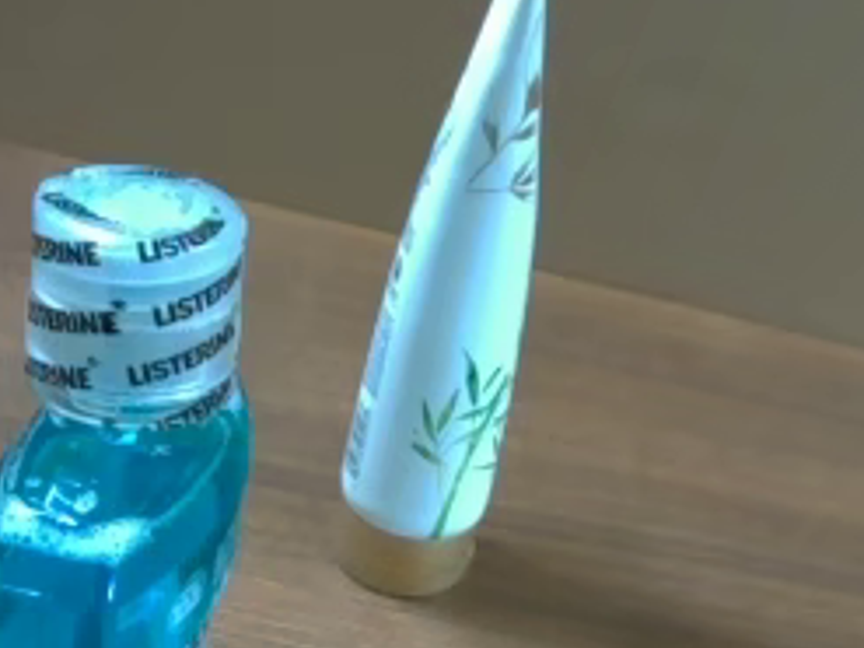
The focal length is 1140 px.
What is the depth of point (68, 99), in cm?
59.0
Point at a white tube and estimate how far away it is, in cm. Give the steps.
Pixel: (459, 264)
Edges: (402, 229), (534, 262)
Apparent span = √((534 − 402)² + (262 − 229)²) = 136 px
True span ≈ 3.9 cm
Distance = focal length × true span / apparent span = 1140 × 3.9 / 136 = 32.7 cm
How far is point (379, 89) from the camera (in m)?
0.58
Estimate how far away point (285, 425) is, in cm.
43.9
